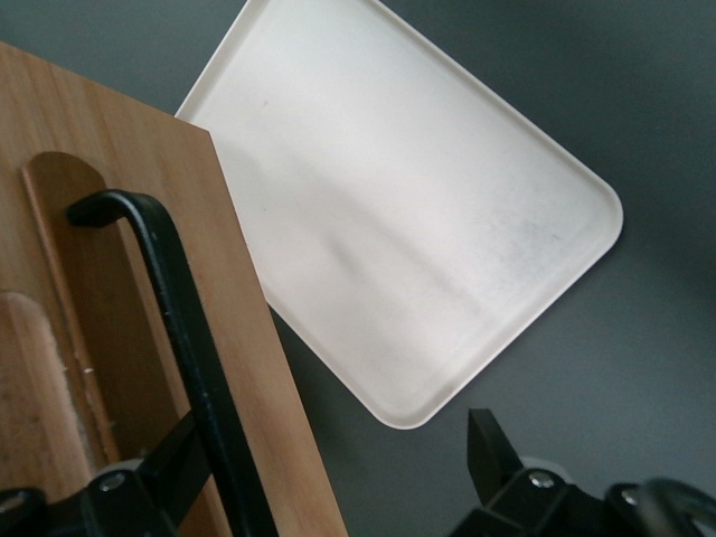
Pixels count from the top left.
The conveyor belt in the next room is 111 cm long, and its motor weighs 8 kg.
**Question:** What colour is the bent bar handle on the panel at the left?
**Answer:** Black

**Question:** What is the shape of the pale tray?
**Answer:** Rectangle with rounded corners

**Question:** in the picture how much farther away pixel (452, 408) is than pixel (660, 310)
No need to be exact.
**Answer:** 6 cm

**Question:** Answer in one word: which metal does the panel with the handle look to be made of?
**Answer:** Wood

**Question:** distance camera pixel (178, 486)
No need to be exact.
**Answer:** 11 cm

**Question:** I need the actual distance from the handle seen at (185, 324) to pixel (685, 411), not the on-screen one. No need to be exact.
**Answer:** 36 cm

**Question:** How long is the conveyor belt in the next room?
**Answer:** 111 cm

